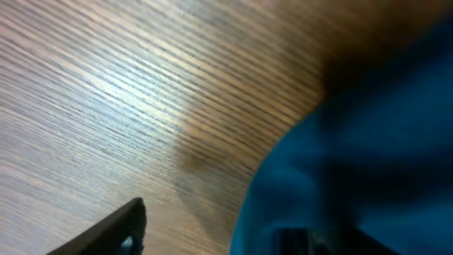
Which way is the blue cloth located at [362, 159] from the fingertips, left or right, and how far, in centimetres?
5.1 cm to the right

